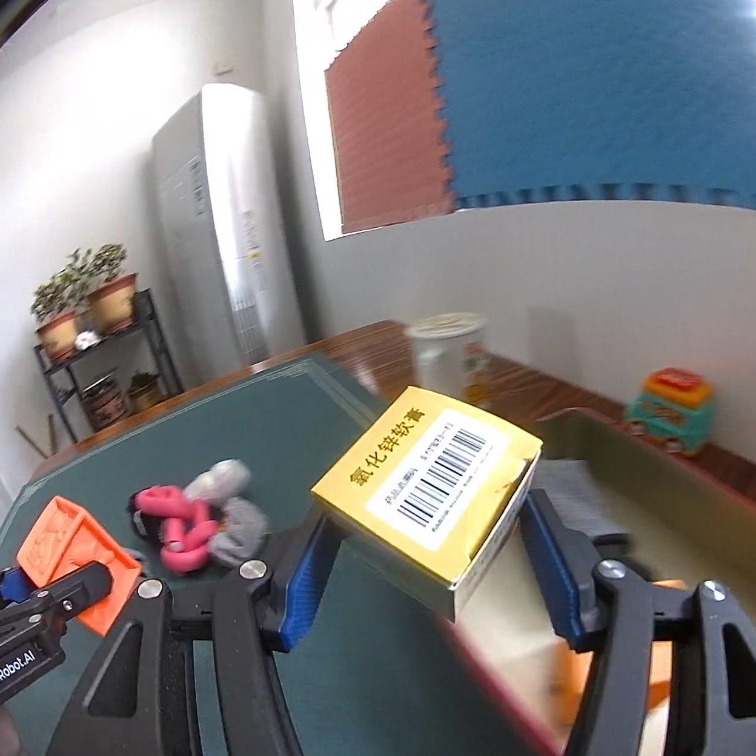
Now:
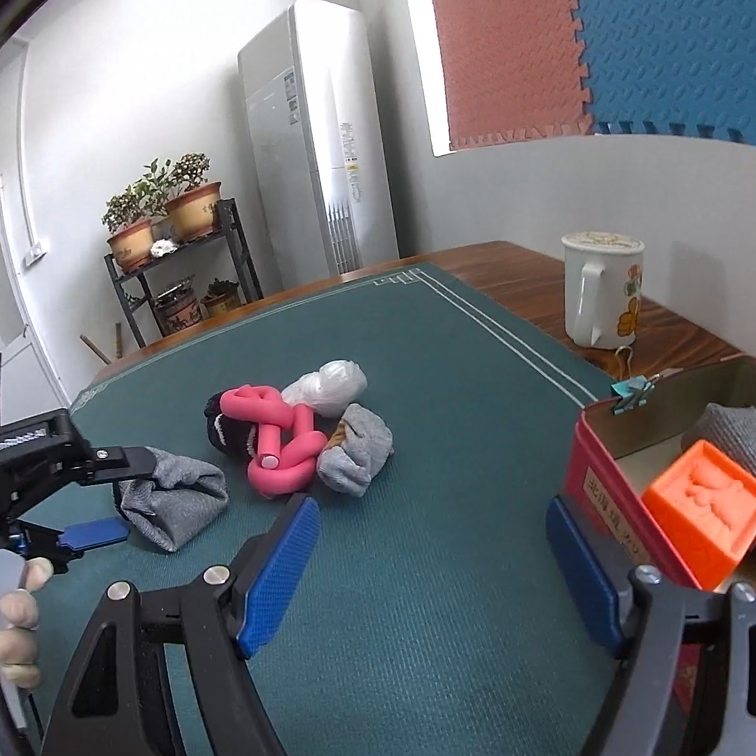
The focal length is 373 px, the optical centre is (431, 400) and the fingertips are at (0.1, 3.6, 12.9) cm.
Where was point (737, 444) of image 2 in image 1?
[545, 497]
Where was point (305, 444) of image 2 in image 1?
[201, 532]
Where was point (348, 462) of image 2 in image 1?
[229, 544]
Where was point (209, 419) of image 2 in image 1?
[130, 514]
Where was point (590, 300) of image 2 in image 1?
[433, 381]
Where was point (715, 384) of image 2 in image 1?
[552, 438]
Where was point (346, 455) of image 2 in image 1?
[228, 539]
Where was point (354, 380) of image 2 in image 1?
[236, 476]
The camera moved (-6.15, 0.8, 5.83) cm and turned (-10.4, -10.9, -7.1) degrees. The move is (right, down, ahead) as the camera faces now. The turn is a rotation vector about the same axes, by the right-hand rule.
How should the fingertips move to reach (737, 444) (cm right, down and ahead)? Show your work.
Match in image 1: (545, 497)
Lens distortion: too large to triangulate
Depth by eye ≈ 14.7 cm
Right of the camera ≈ 16.2 cm
Down from the camera ≈ 2.4 cm
From the fingertips = (right, down, depth) - fingertips = (16.2, 2.4, 14.7) - (0.1, 3.6, 12.9) = (16.1, -1.2, 1.8) cm
Is that point where the fingertips would close? no
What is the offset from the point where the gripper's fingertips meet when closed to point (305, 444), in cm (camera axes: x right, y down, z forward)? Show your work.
Match in image 1: (201, 532)
Lens distortion: too large to triangulate
Depth by eye ≈ 23.6 cm
Right of the camera ≈ -8.4 cm
Down from the camera ≈ 2.9 cm
From the fingertips = (right, down, depth) - fingertips = (-8.4, 2.9, 23.6) - (0.1, 3.6, 12.9) = (-8.5, -0.7, 10.7) cm
Is that point where the fingertips would close? no
